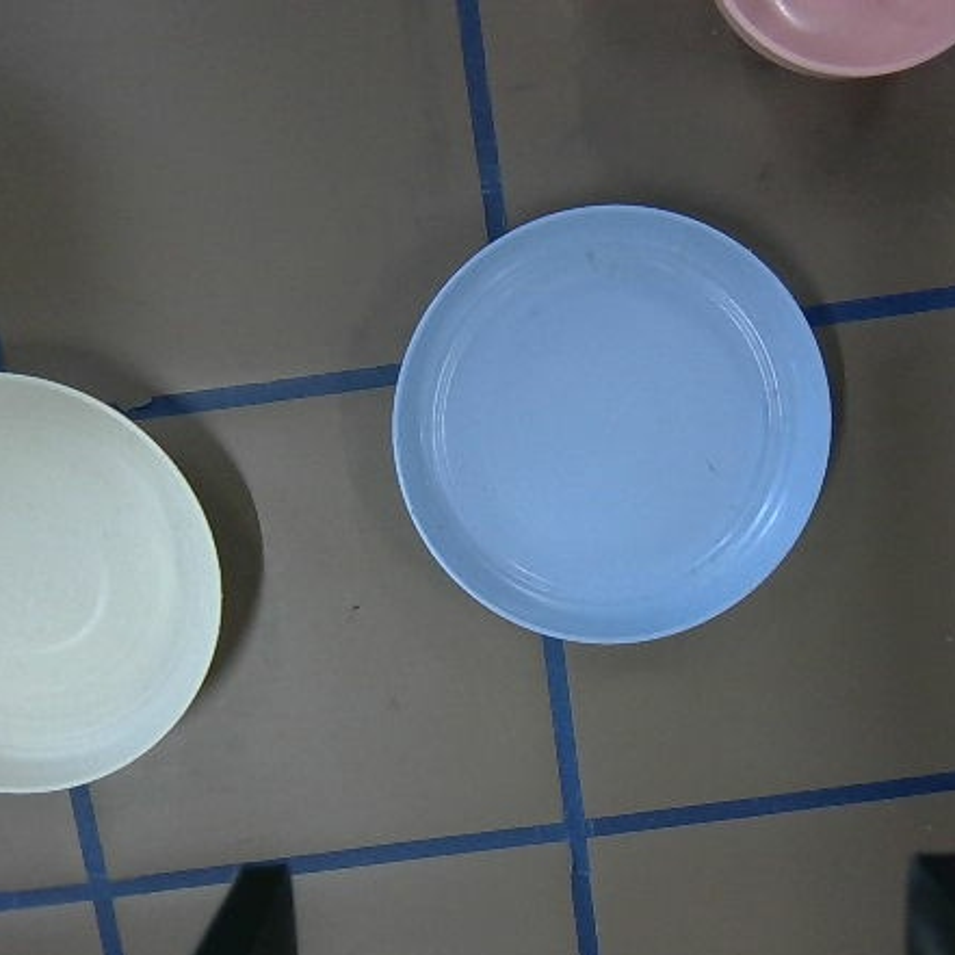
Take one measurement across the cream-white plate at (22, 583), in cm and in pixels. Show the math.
Physical size ≈ 20.2 cm
Edge pixels: (21, 377), (21, 791)
Apparent size = 791 − 377 = 414 px
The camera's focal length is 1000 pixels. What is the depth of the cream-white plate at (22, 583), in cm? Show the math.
Distance = focal length × physical size / apparent size = 1000 × 20.2 / 414 = 48.8 cm
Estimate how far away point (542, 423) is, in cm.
48.3
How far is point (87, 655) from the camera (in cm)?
49.5
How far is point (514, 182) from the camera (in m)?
0.47
